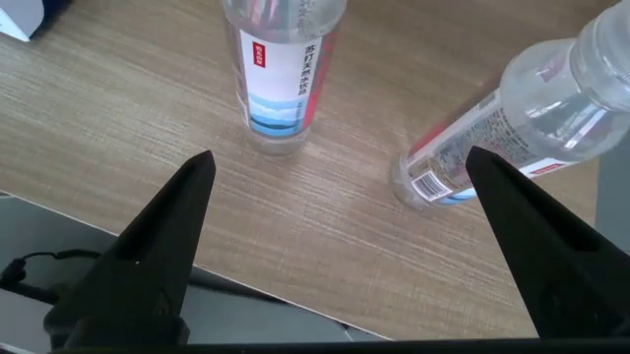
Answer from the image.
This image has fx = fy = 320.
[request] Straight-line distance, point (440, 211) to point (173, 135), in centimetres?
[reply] 25.0
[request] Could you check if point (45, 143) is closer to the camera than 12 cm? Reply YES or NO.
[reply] NO.
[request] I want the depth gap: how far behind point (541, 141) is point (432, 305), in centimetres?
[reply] 12.5
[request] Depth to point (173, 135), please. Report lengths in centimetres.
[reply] 27.6
